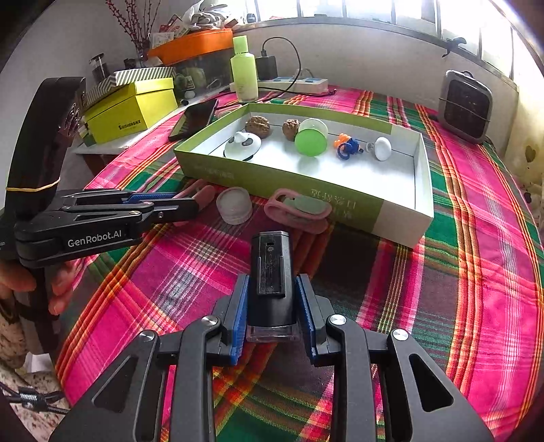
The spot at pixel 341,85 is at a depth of 19.3 inches.
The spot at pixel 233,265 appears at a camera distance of 5.7 inches.
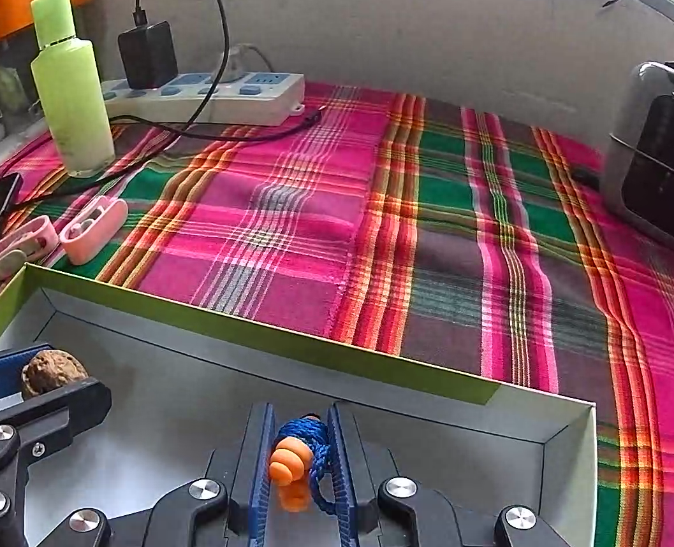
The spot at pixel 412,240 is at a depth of 8.2 inches.
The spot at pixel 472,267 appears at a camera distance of 7.7 inches.
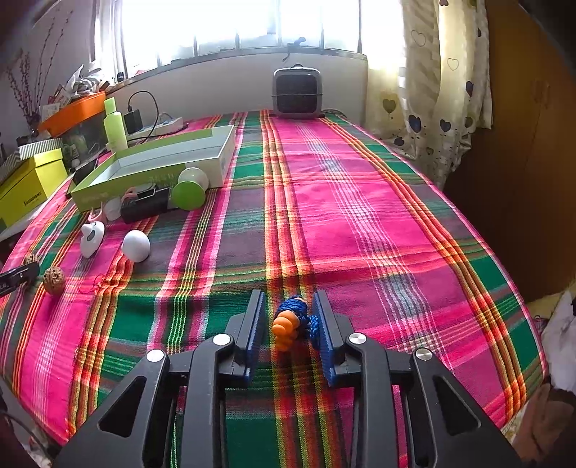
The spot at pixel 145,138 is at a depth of 18.4 inches.
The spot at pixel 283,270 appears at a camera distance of 5.7 inches.
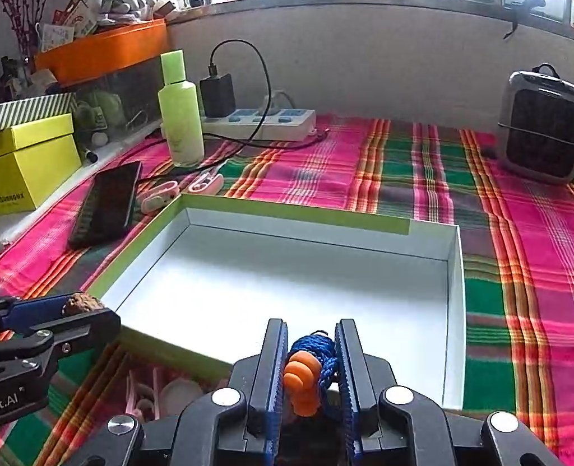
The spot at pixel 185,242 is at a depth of 11.9 inches.
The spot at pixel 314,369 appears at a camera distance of 4.0 inches.
